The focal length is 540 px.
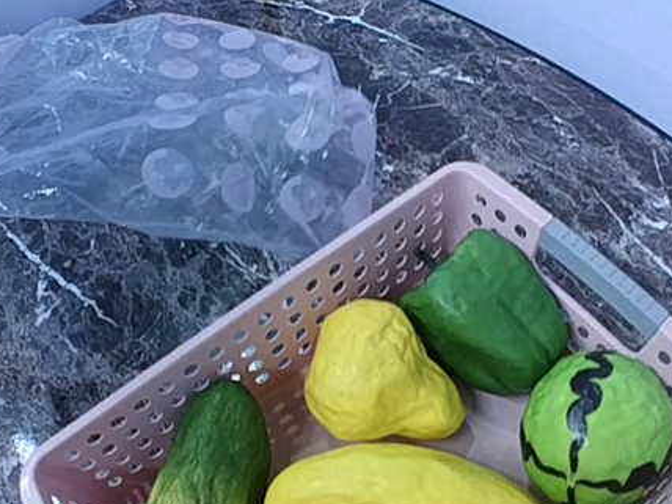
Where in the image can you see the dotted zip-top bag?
(146, 127)

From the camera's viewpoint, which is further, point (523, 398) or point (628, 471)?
point (523, 398)

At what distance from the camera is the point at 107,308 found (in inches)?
14.26

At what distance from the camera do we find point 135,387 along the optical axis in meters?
0.232

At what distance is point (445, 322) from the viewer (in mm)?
266

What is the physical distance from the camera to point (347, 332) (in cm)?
26.0

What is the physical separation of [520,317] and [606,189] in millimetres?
192

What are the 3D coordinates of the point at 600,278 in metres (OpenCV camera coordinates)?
(0.133, 0.011, 0.249)

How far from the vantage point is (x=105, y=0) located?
734 millimetres

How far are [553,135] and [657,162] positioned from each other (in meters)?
0.095

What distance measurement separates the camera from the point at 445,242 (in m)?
0.325

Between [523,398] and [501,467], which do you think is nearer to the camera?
[501,467]

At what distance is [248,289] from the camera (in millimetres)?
361

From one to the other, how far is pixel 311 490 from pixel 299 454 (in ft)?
0.237

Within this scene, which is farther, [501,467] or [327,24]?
[327,24]

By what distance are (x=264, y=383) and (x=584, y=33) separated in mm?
446

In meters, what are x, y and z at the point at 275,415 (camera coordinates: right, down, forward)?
(-0.035, 0.095, 0.301)

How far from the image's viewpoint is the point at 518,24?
0.531 m
